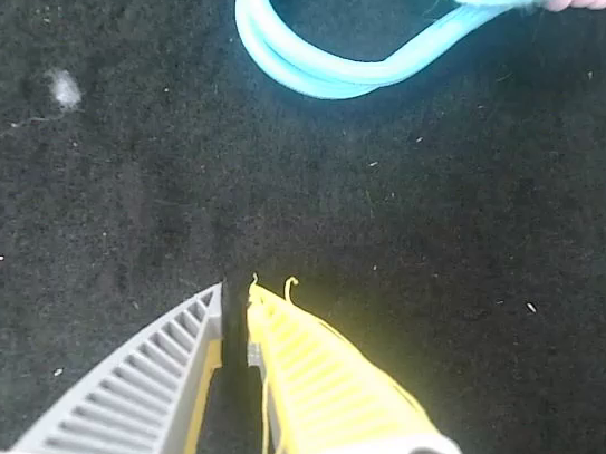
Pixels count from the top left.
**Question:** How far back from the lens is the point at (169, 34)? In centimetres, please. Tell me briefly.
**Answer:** About 13.4 cm.

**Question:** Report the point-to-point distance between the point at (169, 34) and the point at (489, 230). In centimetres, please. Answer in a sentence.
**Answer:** That's roughly 10.1 cm.

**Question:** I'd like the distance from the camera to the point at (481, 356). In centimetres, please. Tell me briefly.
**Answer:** Depth: 13.9 cm.

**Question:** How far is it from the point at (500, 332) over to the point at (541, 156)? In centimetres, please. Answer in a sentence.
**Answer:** The distance is about 5.0 cm.

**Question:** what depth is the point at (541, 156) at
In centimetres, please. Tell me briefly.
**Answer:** About 14.4 cm from the camera.

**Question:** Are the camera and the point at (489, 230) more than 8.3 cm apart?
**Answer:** Yes.

